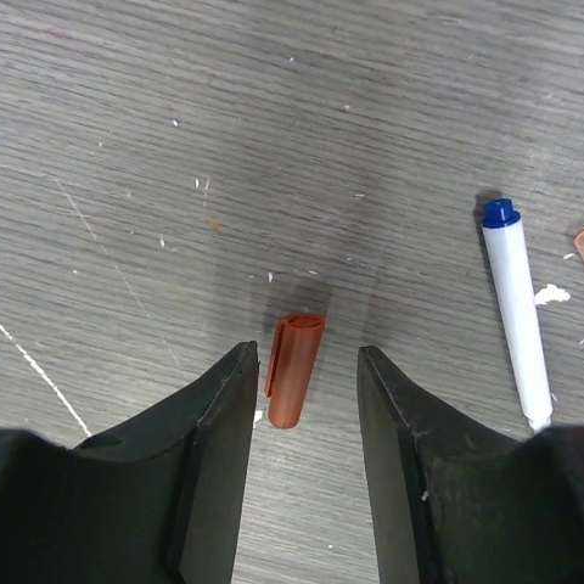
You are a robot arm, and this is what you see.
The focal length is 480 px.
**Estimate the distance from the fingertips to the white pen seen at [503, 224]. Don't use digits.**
seven centimetres

